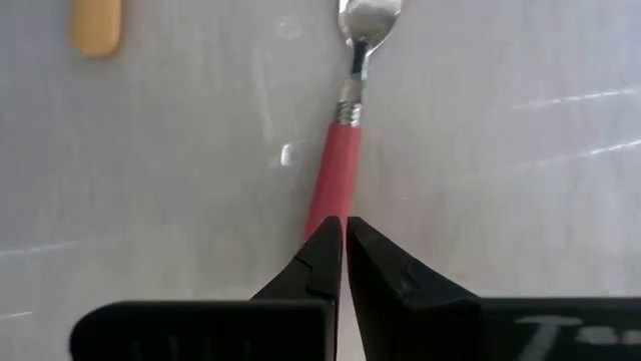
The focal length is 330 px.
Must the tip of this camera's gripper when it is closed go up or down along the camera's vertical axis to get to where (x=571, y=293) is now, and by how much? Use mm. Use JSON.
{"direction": "down", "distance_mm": 29}

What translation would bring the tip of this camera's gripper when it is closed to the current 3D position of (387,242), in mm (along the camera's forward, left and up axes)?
(-26, -7, 3)

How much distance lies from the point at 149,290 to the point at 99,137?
6.9cm

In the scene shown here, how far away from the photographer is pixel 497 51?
13.8 cm

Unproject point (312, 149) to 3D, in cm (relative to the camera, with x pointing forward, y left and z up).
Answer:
(13.9, 0.2, 1.3)

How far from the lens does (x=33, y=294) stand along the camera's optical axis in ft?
0.458

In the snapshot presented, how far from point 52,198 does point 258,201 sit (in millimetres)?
90

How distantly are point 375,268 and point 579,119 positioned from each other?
127mm

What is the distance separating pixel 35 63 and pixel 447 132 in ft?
0.594

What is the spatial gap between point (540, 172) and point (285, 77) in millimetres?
115

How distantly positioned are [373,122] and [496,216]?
2.56 inches

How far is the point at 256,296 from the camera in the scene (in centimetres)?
6.1

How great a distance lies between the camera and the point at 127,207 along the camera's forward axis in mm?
140

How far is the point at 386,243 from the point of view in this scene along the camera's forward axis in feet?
0.271

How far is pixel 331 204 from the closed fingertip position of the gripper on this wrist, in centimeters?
2.2

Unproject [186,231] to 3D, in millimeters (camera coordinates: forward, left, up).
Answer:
(139, 57, -22)

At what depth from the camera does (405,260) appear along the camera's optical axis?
7.3 centimetres

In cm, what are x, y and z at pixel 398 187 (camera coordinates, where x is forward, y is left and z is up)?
(13.8, -3.4, -0.3)

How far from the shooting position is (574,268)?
5.30 inches

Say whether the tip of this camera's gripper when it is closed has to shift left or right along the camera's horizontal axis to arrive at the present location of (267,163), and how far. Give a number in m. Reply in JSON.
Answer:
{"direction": "left", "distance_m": 0.032}

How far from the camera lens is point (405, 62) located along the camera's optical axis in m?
0.139

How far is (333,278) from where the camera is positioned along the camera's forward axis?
0.216 ft
